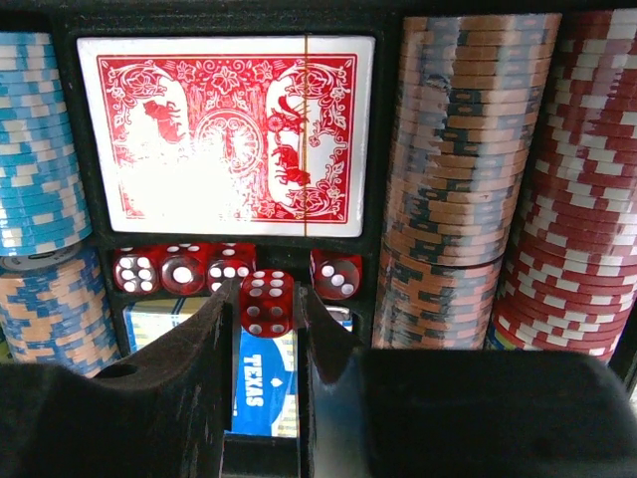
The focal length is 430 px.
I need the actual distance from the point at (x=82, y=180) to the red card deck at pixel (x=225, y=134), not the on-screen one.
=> 0.054 m
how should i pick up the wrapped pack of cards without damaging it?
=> grip it gently by the edges
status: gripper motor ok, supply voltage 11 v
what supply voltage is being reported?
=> 11 v
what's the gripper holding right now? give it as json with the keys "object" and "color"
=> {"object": "die", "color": "red"}
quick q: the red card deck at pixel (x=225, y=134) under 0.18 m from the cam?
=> yes
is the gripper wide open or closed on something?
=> closed on something
